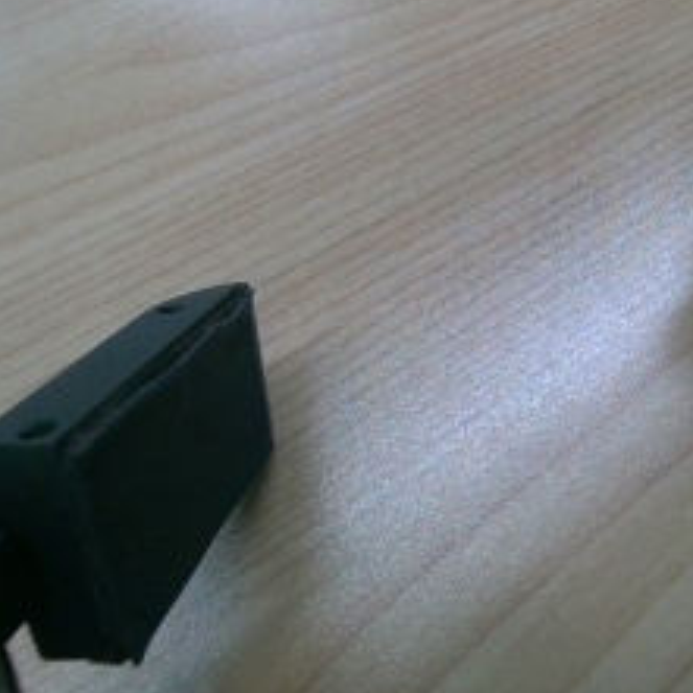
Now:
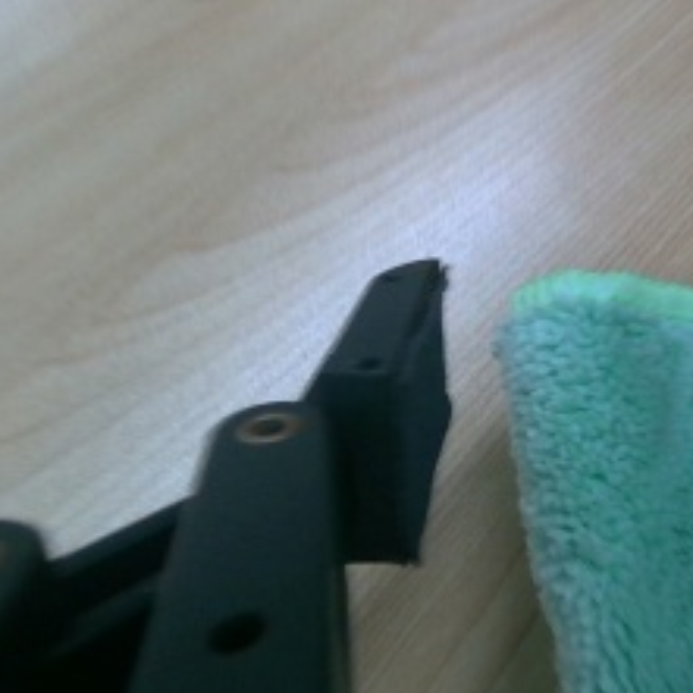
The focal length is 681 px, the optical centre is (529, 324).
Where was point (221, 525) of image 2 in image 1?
on the gripper
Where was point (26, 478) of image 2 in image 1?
[355, 16]
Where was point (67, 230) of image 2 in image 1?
out of view
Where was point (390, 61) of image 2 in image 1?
out of view
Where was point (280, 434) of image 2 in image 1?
on the gripper
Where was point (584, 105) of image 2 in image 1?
out of view
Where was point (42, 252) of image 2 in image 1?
out of view
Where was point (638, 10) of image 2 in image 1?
out of view
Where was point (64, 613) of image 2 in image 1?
on the gripper
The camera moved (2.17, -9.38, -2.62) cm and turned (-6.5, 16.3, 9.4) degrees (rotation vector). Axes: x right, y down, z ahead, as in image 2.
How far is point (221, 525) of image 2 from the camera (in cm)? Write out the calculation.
Match in image 1: it moves with the camera, so can't triangulate
Depth by eye ≈ 6.0 cm
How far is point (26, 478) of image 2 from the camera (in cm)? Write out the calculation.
Match in image 1: (355, 16)
Lens distortion: small
Without the rotation = (355, 16) rotated by (6.5, -16.3, -9.4) degrees = (37, -78)
Shift in y = -78 − 478 = -556 px
Pixels from centre = -78 − 324 = -402 px
Depth = (focal length × move down − pixels from centre × move ahead) ÷ shift = (681 × (-9.38) − (-402) × (-2.62)) ÷ (-556) = (-6387.78 − 1053.24) ÷ (-556) = -7441.02 ÷ (-556) = 13.4 cm
